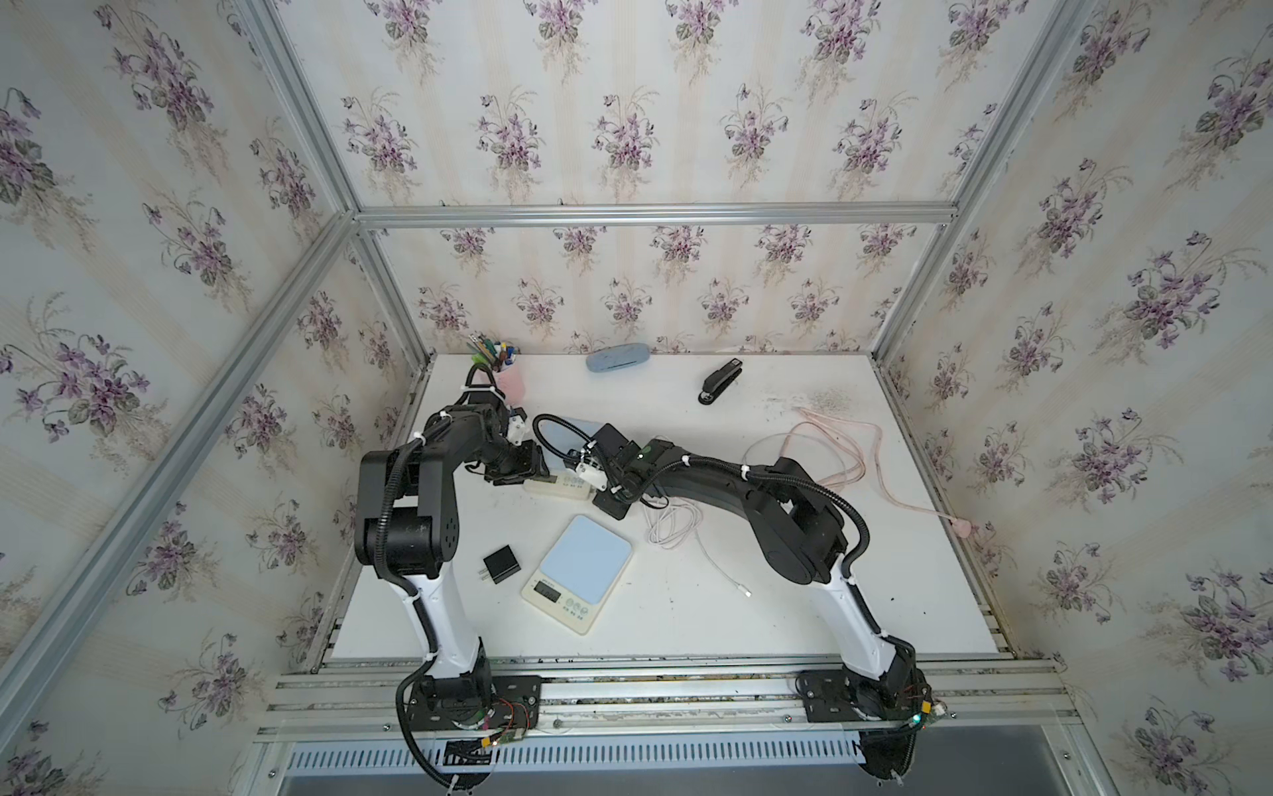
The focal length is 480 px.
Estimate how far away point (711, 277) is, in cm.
110.8
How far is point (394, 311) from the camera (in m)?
1.103
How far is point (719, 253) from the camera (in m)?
1.069
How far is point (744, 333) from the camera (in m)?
1.225
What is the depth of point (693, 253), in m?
1.069
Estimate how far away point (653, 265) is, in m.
1.083
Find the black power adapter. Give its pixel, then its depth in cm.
(501, 564), 85.8 cm
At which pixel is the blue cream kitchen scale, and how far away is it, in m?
(572, 584), 0.835 m
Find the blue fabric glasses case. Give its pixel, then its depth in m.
(625, 355), 1.190 m
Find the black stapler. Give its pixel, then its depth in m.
(722, 378), 1.119 m
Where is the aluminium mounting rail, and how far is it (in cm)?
(585, 698), 75.4 cm
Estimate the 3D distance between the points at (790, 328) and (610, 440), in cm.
65.7
